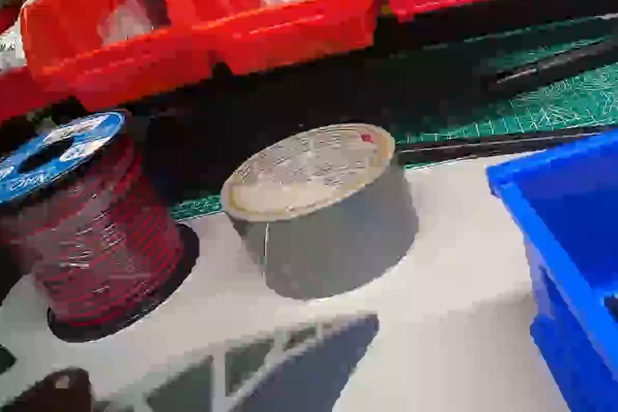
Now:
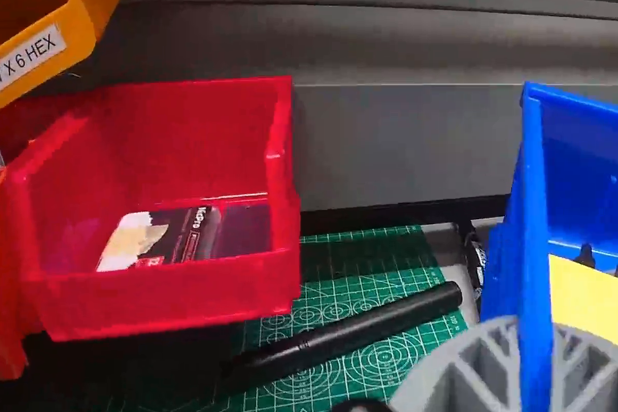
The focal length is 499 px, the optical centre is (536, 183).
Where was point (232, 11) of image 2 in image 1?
out of view
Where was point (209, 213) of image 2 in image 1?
out of view
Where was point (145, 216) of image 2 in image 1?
out of view
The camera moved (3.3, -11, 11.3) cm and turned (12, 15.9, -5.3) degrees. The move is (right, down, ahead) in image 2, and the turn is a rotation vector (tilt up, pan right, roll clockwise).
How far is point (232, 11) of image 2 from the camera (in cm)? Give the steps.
In image 1: out of view, so can't triangulate
Depth ≈ 28.5 cm
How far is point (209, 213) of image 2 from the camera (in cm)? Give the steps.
In image 1: out of view, so can't triangulate
Depth ≈ 24.2 cm
